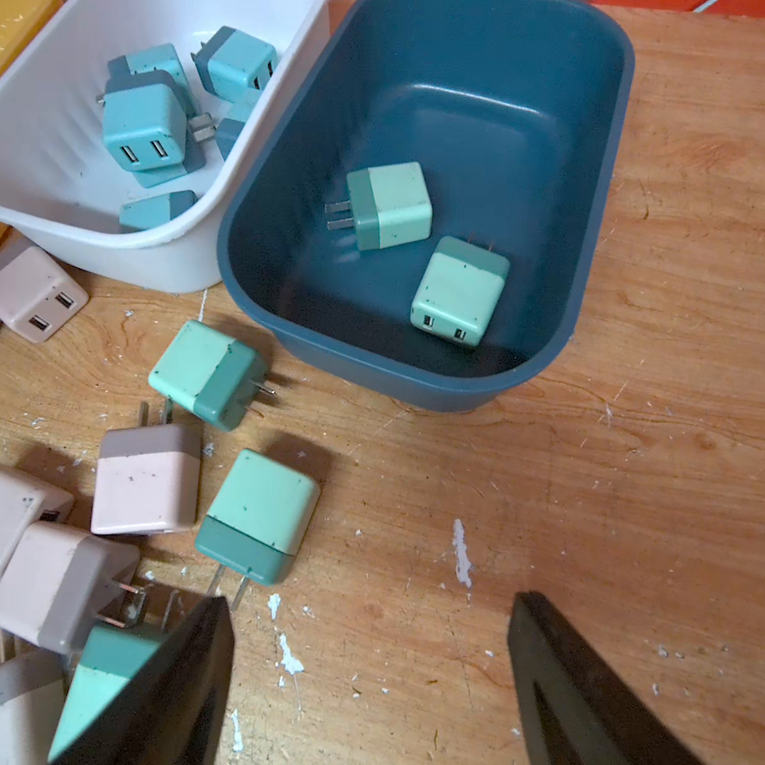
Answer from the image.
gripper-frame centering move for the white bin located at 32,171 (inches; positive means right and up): [-8.5, 2.9]
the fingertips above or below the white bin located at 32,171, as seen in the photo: below
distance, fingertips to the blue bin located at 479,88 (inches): 12.9
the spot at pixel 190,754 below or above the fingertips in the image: below
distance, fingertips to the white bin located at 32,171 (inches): 12.8
